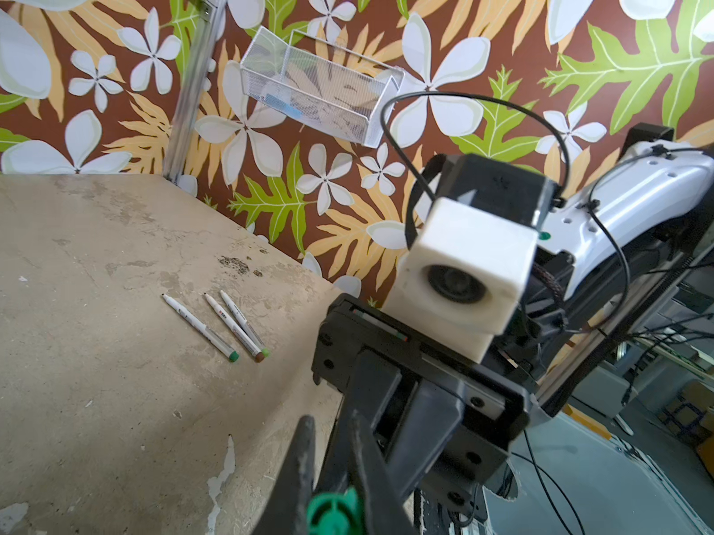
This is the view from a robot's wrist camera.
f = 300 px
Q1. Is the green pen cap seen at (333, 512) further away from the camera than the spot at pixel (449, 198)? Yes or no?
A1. no

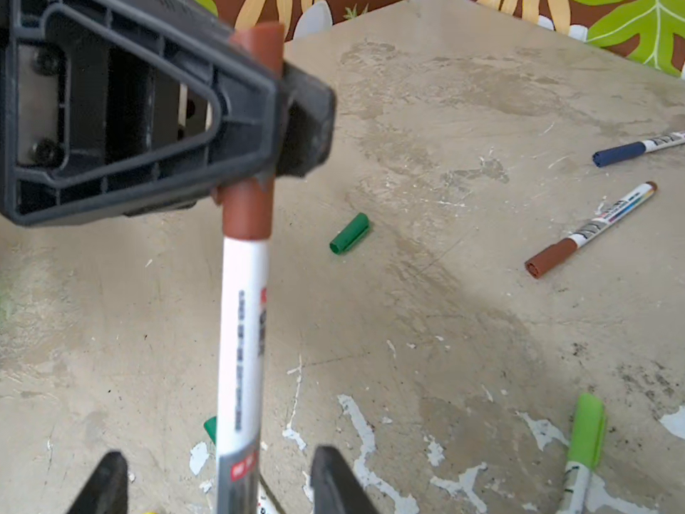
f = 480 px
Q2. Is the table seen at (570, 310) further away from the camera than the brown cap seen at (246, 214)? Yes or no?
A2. yes

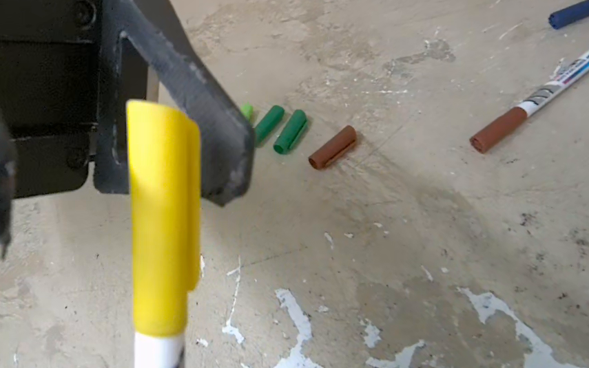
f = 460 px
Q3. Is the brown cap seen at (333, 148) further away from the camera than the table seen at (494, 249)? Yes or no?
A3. yes

